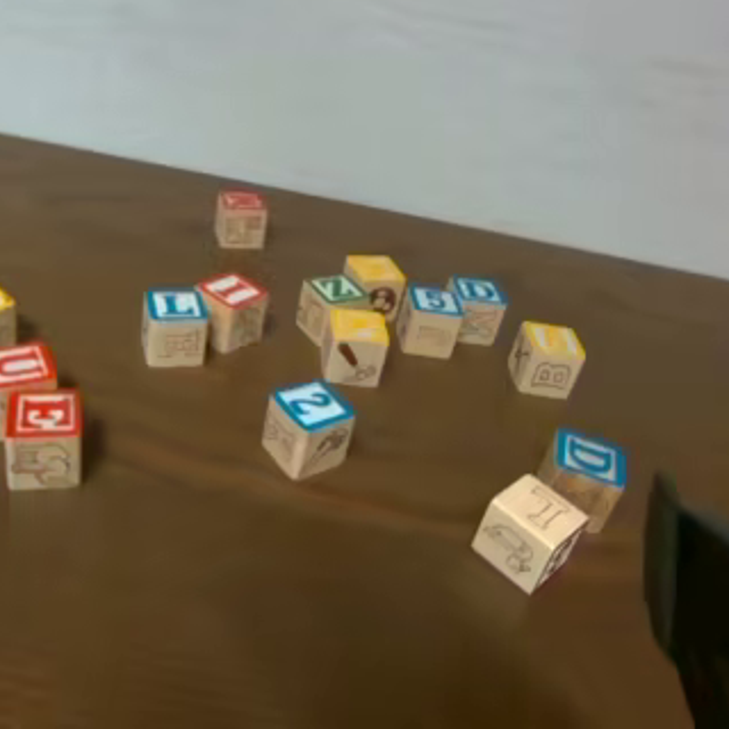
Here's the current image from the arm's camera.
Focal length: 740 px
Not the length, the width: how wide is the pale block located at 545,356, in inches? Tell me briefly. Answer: The breadth of the pale block located at 545,356 is about 1.5 inches.
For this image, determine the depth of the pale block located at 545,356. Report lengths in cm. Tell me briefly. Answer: In camera coordinates, the pale block located at 545,356 has a depth of 41.2 centimetres.
